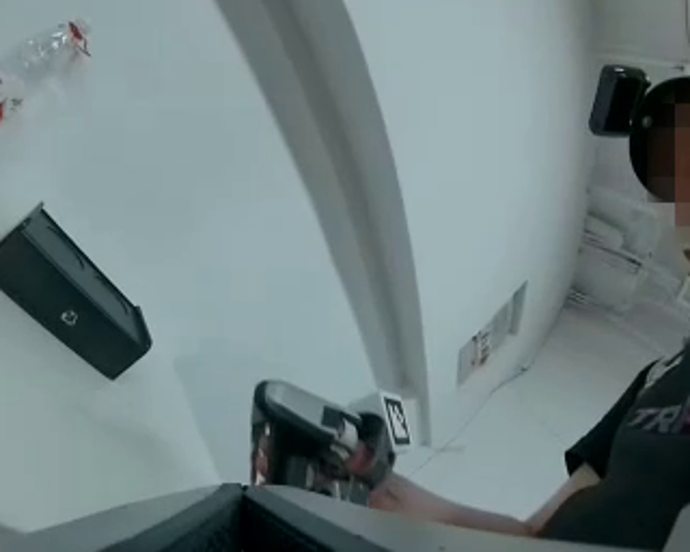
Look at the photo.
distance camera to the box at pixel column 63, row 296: 28.7 cm
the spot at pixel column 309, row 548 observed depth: 6.5 cm
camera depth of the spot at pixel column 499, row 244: 133.3 cm
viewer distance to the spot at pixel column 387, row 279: 114.5 cm
